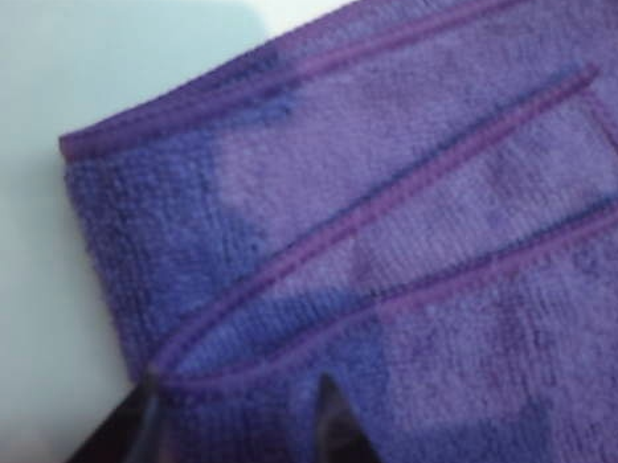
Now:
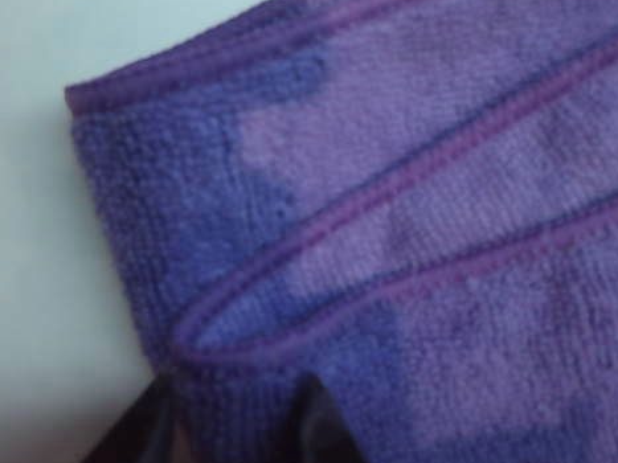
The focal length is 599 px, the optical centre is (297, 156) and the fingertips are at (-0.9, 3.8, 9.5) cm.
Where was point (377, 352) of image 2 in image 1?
[347, 377]
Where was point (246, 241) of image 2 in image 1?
[224, 273]
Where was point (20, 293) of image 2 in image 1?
[13, 316]
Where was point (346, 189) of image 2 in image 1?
[314, 225]
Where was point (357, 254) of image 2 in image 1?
[325, 285]
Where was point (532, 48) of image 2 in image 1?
[480, 95]
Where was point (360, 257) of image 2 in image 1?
[328, 287]
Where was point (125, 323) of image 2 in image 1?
[112, 351]
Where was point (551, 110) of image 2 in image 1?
[496, 151]
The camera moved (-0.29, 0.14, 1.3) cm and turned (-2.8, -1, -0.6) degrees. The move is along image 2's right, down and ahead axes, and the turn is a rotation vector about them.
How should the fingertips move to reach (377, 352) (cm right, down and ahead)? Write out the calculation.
In image 1: (347, 377)
Lens distortion: small
With the camera's turn undone = (347, 377) rotated by (2.8, 1, 0.6) degrees = (354, 345)
Shift in x = 354 - 377 = -23 px
Pixels from centre = 354 - 297 = 57 px
Depth = (focal length * move right - pixels from centre * move ahead) / shift = (599 * (-0.29) - 57 * 1.3) / (-23) = (-173.71 - 74.1) / (-23) = -247.81 / (-23) = 10.8 cm
Right of the camera = (x - centre x) * depth / focal length = (377 - 297) * 10.8 / 599 = 1.4 cm
Down from the camera = (y - centre y) * depth / focal length = (352 - 156) * 10.8 / 599 = 3.5 cm
From the fingertips = (right, down, depth) - fingertips = (1.4, 3.5, 10.8) - (-0.9, 3.8, 9.5) = (2.3, -0.3, 1.3) cm
Between the fingers? maybe
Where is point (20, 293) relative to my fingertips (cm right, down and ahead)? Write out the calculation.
In image 1: (13, 316)
Lens distortion: small, but the parallax is too slight for a reliable depth
Depth by eye ≈ 11.8 cm
Right of the camera = (x - centre x) * depth / focal length = (20 - 297) * 11.8 / 599 = -5.5 cm
Down from the camera = (y - centre y) * depth / focal length = (293 - 156) * 11.8 / 599 = 2.7 cm
From the fingertips = (right, down, depth) - fingertips = (-5.5, 2.7, 11.8) - (-0.9, 3.8, 9.5) = (-4.6, -1.1, 2.3) cm
Between the fingers? no
